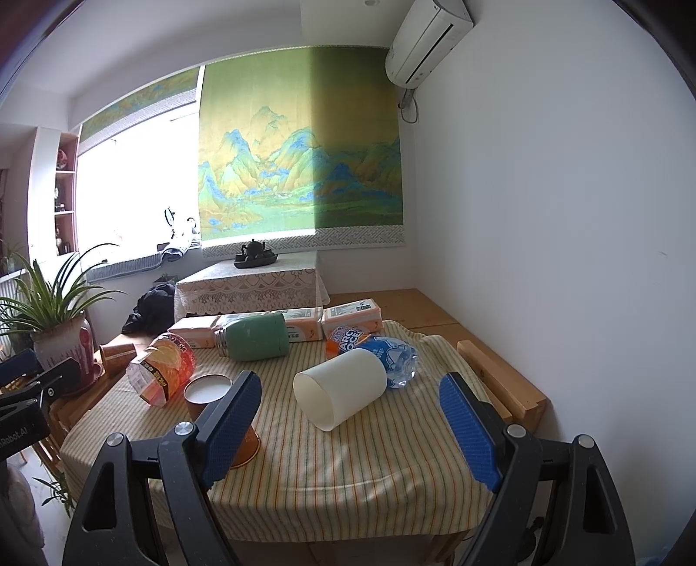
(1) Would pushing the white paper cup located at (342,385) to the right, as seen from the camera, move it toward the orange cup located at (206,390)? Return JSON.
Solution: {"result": "no"}
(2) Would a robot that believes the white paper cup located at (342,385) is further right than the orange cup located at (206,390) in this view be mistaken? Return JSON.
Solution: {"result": "no"}
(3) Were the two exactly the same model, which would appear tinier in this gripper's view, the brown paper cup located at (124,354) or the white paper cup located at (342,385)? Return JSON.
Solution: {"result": "the brown paper cup"}
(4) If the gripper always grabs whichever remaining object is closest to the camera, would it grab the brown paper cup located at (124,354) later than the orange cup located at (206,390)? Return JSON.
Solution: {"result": "yes"}
